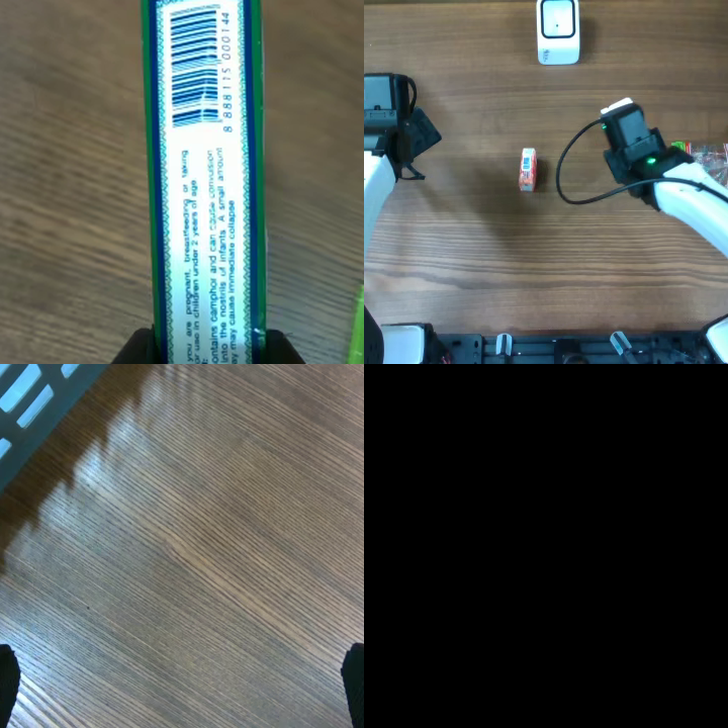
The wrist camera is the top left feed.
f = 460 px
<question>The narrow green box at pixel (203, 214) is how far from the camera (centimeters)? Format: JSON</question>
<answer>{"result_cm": 8.1}</answer>
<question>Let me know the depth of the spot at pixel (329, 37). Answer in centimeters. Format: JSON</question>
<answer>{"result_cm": 19.9}</answer>
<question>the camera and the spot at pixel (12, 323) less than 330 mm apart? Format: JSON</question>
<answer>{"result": true}</answer>
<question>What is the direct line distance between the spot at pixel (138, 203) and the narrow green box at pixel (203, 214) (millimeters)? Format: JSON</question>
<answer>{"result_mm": 88}</answer>
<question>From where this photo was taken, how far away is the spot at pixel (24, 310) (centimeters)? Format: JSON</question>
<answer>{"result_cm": 15.3}</answer>
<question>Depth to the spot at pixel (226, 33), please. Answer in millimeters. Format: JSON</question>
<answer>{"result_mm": 80}</answer>
